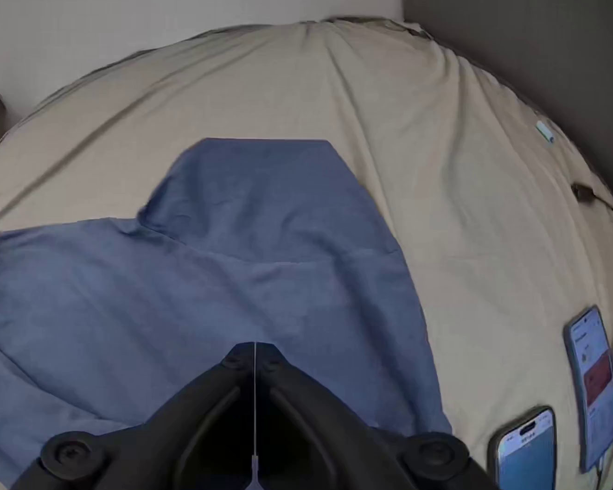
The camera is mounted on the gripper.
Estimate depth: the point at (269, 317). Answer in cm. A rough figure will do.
19
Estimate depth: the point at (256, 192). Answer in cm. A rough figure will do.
25
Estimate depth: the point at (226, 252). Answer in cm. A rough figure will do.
21
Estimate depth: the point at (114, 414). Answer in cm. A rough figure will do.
13
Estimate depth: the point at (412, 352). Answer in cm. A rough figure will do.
16
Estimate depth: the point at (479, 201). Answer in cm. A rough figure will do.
25
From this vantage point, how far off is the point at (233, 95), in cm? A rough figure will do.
40
